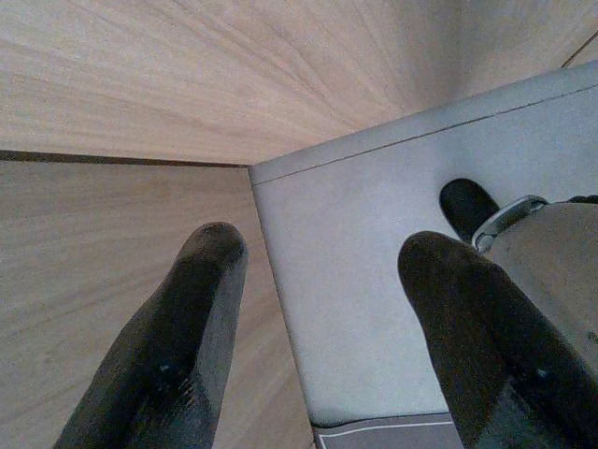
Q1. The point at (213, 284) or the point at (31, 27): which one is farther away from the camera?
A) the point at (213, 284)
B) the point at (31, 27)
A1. B) the point at (31, 27)

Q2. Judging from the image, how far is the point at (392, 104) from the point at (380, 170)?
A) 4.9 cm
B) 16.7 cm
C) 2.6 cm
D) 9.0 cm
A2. B) 16.7 cm

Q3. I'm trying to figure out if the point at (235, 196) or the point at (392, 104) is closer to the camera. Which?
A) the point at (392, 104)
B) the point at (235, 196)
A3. A) the point at (392, 104)

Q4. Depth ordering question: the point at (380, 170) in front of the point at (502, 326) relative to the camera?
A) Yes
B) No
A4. B) No

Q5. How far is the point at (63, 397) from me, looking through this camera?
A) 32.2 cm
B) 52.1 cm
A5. A) 32.2 cm

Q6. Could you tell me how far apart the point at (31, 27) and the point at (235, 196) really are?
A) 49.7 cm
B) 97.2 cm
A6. A) 49.7 cm

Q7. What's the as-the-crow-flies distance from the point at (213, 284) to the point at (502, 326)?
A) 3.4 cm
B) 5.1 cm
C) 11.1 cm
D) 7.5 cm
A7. B) 5.1 cm

